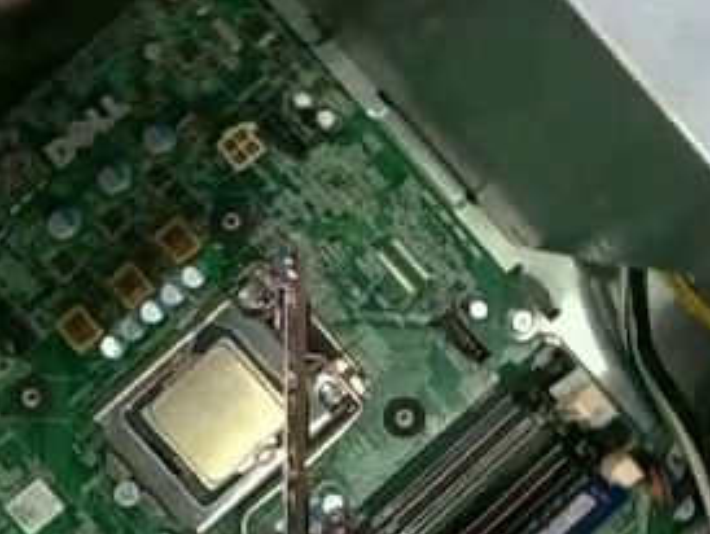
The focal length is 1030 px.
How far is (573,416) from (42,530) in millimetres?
151

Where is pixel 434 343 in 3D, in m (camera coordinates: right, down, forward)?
(0.022, 0.021, 0.303)

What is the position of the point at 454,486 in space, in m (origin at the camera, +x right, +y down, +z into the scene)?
(0.027, 0.061, 0.300)

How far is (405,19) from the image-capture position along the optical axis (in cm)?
23.1

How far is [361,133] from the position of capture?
0.969ft

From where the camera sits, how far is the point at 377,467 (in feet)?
0.992

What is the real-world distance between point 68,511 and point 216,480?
4.3 cm

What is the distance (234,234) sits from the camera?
0.290 metres

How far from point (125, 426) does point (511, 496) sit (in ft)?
0.360

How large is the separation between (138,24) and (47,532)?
0.146 metres

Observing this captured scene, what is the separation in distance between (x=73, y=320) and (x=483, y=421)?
0.118m

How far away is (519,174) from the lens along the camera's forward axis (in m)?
0.253

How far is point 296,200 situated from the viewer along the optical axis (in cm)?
29.3

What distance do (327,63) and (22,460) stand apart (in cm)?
14.3

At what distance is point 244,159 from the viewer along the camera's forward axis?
0.934ft

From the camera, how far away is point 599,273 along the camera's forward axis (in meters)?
0.318

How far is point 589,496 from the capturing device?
292mm

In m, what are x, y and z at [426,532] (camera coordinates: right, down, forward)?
(0.019, 0.074, 0.300)
